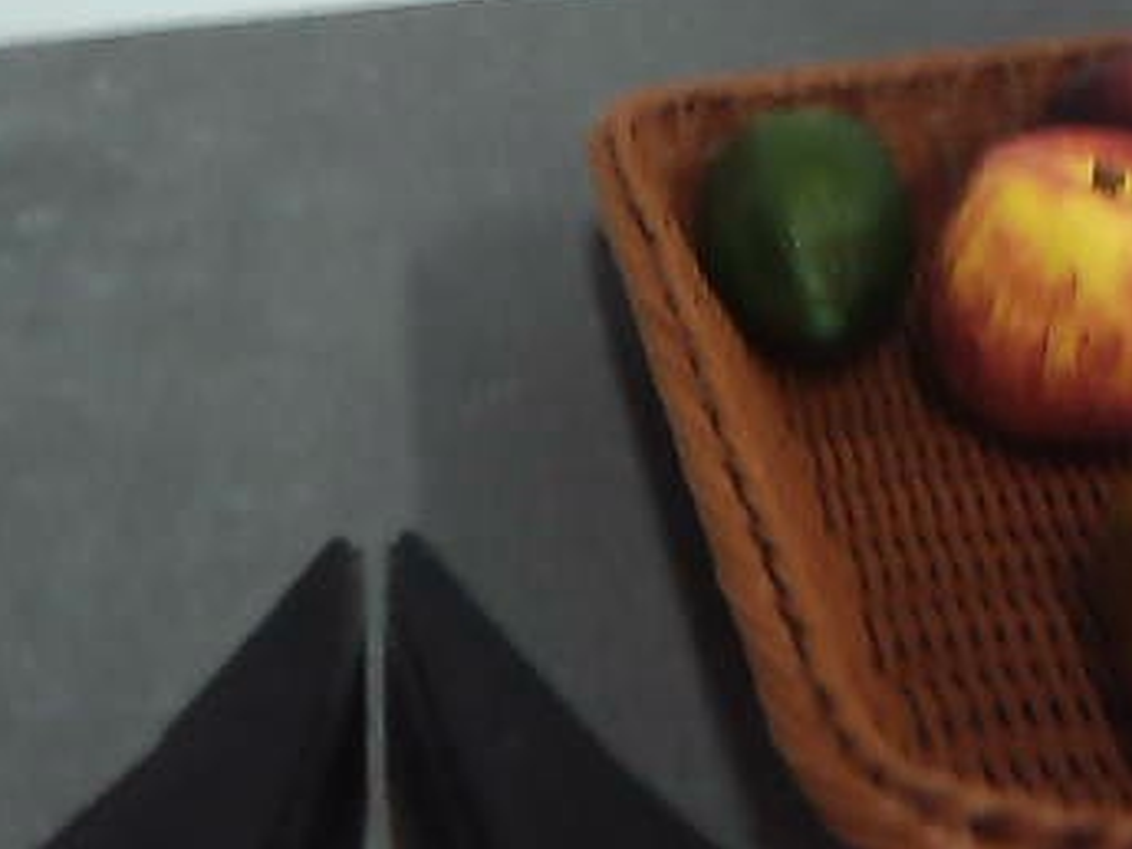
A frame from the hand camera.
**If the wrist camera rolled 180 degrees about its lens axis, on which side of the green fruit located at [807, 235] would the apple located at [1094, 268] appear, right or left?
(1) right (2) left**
2

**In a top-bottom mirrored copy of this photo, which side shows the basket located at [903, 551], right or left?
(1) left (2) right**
2

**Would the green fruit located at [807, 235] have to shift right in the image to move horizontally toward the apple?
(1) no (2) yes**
2

